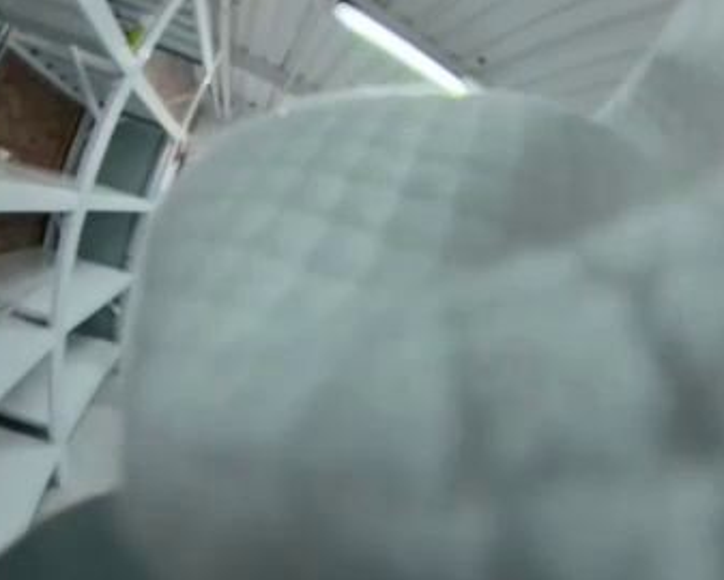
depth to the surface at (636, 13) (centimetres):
97
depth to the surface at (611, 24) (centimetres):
115
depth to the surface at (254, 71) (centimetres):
336
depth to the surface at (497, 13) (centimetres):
153
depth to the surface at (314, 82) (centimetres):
355
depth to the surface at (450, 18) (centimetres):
176
